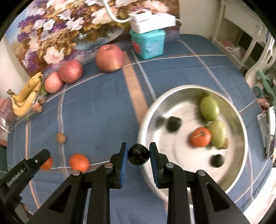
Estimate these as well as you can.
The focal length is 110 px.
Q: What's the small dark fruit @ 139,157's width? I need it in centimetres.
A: about 2.4 centimetres
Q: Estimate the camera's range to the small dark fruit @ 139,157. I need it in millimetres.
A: about 108 millimetres
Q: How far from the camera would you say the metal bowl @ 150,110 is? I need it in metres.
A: about 0.176 metres
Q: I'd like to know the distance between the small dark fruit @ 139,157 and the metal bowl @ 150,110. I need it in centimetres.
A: about 8.9 centimetres
